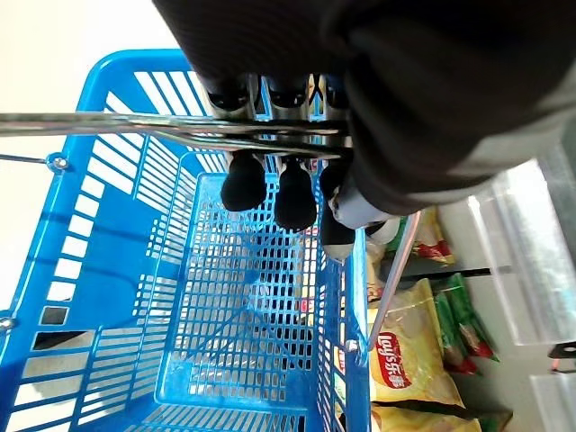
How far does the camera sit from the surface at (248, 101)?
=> Close to 10 cm.
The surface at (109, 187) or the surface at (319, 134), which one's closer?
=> The closer one is the surface at (319, 134).
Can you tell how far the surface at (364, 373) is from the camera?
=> About 18 cm from the camera.
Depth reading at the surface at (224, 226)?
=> The depth is 45 cm.
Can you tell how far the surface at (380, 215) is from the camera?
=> Roughly 9 cm from the viewpoint.
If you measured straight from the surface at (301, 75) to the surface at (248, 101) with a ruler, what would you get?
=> That's roughly 3 cm.
